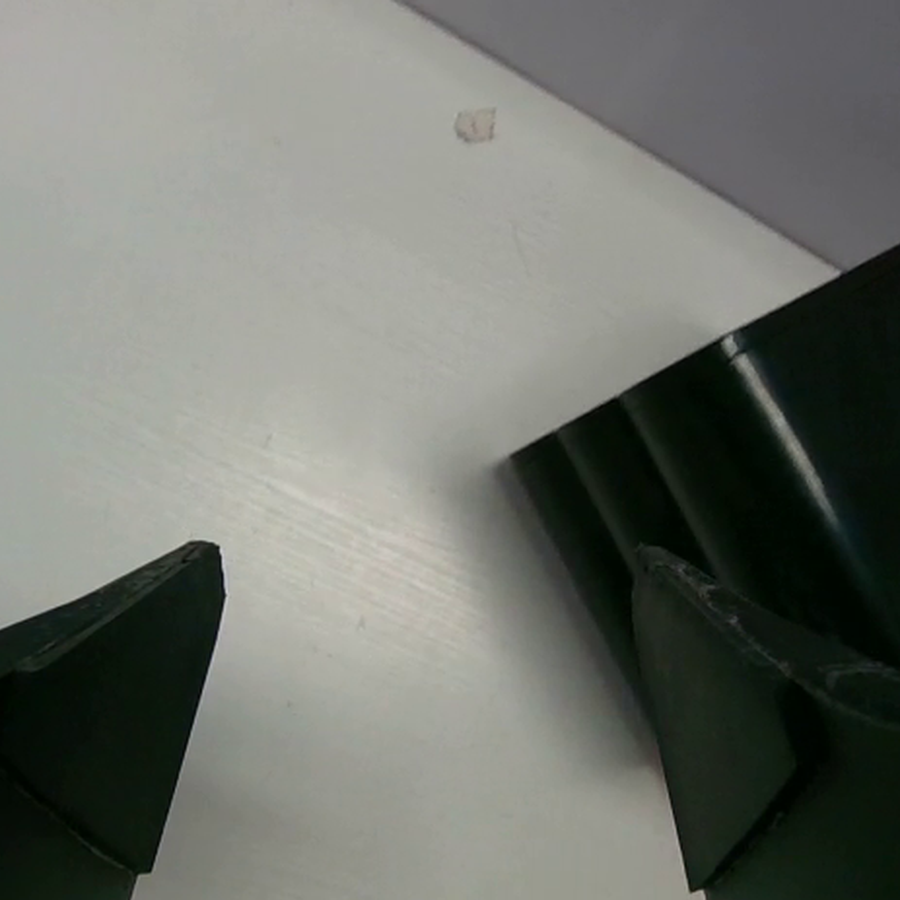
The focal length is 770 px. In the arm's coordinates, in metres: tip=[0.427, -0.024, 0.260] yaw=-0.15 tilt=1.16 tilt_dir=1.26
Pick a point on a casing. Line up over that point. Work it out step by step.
Casing: pixel (856, 428)
Where the gripper would land: (273, 622)
Gap right in the picture ≈ 0.178 m
Gap up in the picture ≈ 0.062 m
Picture right, in the arm's axes = (cos(yaw), sin(yaw)) = (cos(-0.15), sin(-0.15)) = (0.989, -0.149)
Picture up, in the arm's axes = (-sin(yaw), cos(yaw)) = (0.149, 0.989)
Move = gap right × picture right + gap up × picture up = 0.178 × (0.989, -0.149) + 0.062 × (0.149, 0.989) = (0.185, 0.035) m
Target = tip + move = (0.427, -0.024) + (0.185, 0.035) = (0.612, 0.011) m
Length of the move = √(0.185² + 0.035²) = 0.188 m
Lined up before moving (within 0.02 m)? 0.188 ≥ 0.02, so no
